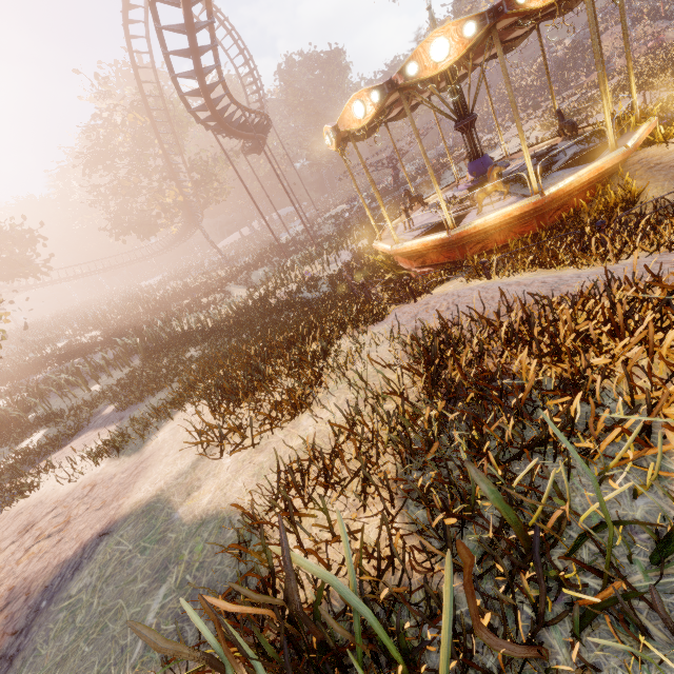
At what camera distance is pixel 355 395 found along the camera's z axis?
4.67 metres

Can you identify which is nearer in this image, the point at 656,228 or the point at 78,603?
the point at 78,603

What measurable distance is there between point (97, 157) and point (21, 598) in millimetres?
39697

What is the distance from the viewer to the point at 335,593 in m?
2.51

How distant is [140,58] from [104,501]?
87069mm

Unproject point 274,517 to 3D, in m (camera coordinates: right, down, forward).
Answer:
(-0.64, 1.84, 3.44)

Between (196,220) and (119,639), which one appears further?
(196,220)

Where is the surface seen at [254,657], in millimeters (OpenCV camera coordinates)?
(-445, 1726, 1813)

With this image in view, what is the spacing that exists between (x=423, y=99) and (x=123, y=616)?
41.1 feet

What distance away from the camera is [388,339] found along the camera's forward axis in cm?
578

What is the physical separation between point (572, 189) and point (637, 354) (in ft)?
21.6

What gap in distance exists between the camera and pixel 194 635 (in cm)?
278

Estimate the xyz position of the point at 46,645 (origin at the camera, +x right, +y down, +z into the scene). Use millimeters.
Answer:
(-3013, 3199, 3500)

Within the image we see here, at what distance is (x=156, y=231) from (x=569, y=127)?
3782 cm

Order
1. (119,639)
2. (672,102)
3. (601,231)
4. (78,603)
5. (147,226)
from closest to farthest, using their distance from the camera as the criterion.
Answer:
(119,639) → (78,603) → (601,231) → (672,102) → (147,226)

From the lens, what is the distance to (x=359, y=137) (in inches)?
497

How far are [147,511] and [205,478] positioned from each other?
37.0 inches

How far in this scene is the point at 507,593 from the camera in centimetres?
202

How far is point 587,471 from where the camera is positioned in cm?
182

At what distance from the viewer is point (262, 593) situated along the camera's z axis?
8.32ft

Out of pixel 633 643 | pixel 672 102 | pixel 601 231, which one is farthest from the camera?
pixel 672 102

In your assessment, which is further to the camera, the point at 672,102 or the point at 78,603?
the point at 672,102

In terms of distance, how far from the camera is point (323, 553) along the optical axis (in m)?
2.71
